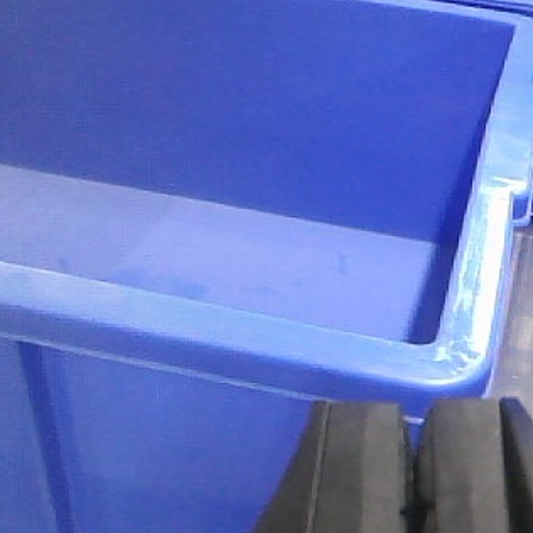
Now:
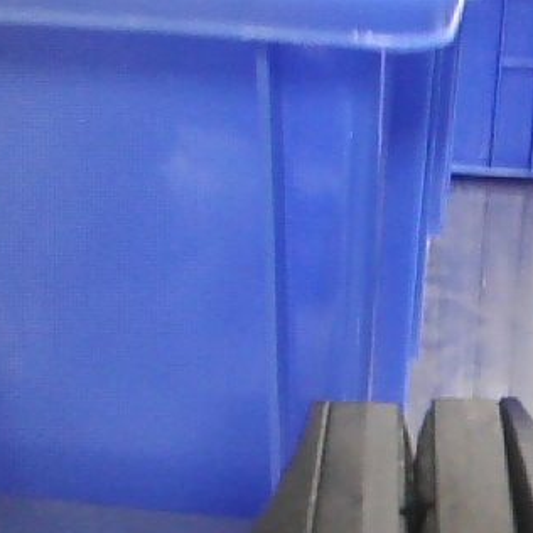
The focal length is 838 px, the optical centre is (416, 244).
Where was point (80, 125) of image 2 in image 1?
[185, 395]
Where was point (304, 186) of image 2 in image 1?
hidden
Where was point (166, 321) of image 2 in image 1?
[241, 520]
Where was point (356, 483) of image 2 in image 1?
on the gripper
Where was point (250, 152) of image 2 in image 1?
hidden
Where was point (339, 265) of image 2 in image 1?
hidden
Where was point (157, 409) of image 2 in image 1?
out of view
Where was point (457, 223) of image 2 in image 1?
hidden
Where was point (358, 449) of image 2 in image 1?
on the gripper
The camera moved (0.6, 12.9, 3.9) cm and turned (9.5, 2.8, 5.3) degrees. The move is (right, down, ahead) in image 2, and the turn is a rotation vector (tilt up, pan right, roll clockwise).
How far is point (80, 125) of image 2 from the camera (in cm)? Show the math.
Match in image 1: (185, 395)
Lens distortion: small
Corrected for the turn = (185, 395) rotated by (-9.5, -2.8, -5.3) degrees = (151, 572)
Disparity in y = 572 - 125 = 447 px
Pixels from centre = 572 - 244 = 328 px
Depth = (focal length * move down - pixels from centre * move ahead) / disparity = (838 * 12.9 - 328 * 3.9) / 447 = (10810.2 - 1279.2) / 447 = 9531 / 447 = 21.3 cm
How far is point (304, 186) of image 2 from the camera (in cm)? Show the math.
Match in image 1: hidden, so can't triangulate
Depth by eye ≈ 21.7 cm
